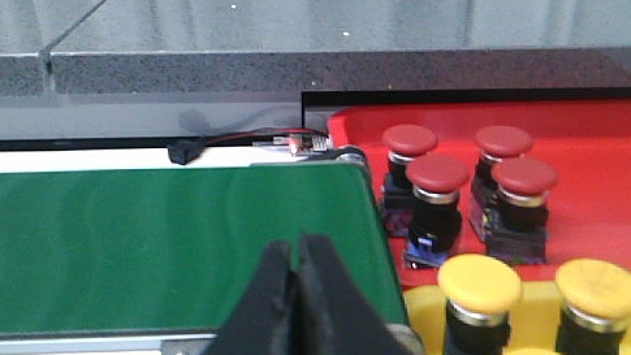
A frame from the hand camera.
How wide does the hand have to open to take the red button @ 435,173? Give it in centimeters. 3 cm
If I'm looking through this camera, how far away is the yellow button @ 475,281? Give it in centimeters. 30 cm
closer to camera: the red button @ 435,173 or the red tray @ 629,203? The red button
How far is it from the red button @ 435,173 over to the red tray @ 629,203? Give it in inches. 8 in
